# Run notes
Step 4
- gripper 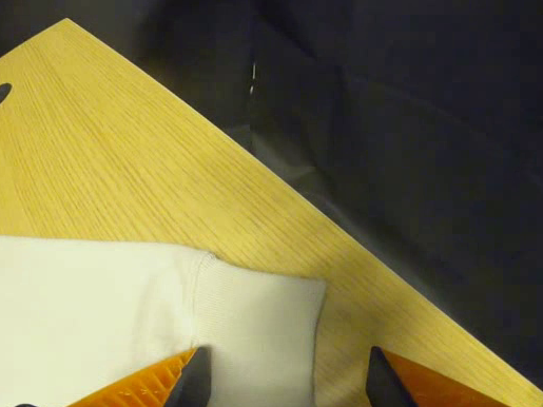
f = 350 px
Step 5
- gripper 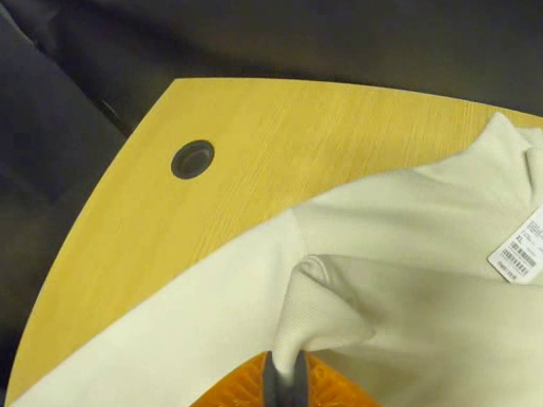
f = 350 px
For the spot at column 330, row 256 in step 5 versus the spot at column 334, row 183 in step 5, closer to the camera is the spot at column 330, row 256 in step 5.
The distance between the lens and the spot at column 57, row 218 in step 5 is 611 mm.
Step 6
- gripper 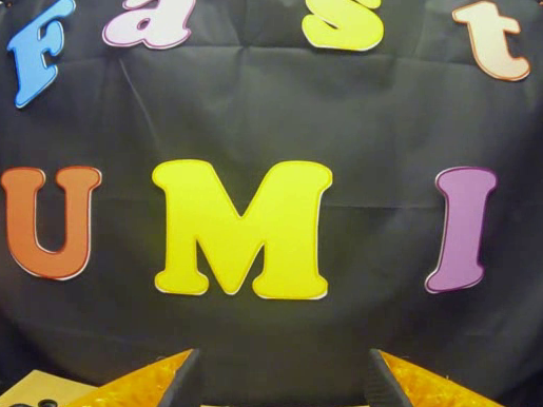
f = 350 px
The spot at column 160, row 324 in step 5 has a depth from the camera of 273 mm.
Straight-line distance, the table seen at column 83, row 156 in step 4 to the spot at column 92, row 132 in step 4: 26 mm.
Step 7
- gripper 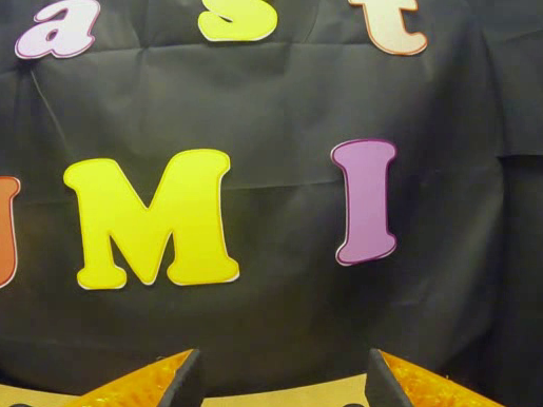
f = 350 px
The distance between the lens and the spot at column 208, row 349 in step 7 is 689 mm.
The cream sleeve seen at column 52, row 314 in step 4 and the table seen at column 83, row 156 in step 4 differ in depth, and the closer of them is the cream sleeve.
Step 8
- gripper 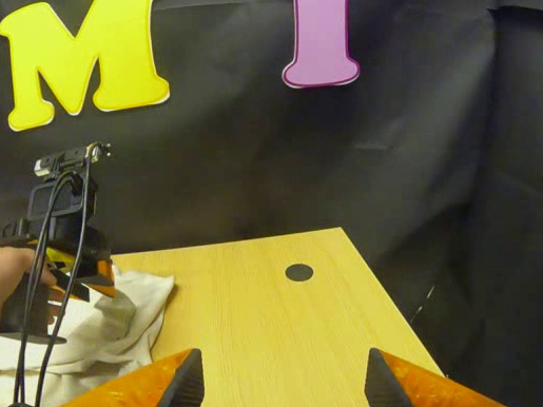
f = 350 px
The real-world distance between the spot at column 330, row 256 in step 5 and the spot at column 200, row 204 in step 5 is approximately 164 mm.
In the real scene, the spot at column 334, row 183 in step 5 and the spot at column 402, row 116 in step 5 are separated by 117 mm, point to point.
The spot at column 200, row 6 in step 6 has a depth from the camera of 676 mm.
